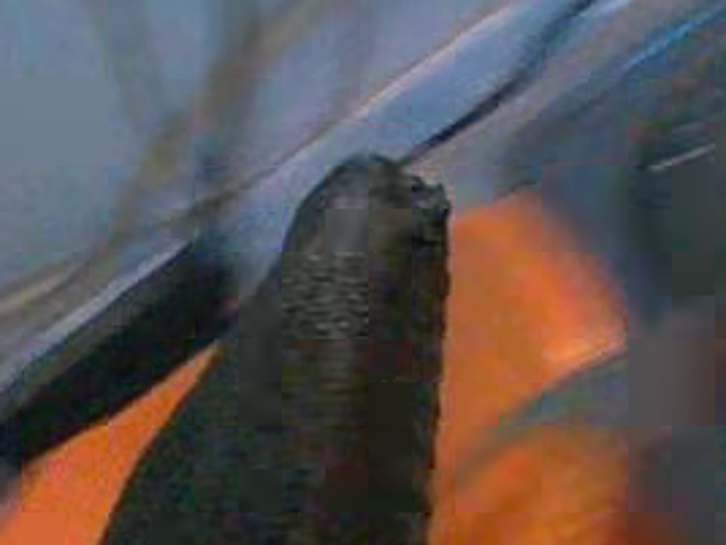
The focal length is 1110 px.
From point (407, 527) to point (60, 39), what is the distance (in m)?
0.48

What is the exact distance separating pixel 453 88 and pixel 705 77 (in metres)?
0.14

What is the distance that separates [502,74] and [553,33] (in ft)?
0.10

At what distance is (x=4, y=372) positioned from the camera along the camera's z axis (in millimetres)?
595

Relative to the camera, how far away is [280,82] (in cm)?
53.1

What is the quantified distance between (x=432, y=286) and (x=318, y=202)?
1.2 centimetres

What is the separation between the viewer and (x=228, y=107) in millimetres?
528

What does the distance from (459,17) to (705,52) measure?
135 millimetres

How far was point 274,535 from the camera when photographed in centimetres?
6.5

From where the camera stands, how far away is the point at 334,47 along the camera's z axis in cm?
52.5

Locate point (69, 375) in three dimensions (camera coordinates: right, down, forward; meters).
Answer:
(-0.132, 0.046, 0.547)

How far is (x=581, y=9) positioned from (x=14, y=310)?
31.4 centimetres

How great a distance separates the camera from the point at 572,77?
0.49 meters

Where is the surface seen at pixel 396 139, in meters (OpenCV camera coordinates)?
(0.017, -0.064, 0.541)

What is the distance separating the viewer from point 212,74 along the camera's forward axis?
520mm

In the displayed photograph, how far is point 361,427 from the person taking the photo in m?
0.07

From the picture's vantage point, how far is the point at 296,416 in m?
0.07

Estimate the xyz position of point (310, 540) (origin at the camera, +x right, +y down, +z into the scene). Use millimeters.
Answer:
(-3, 15, 66)
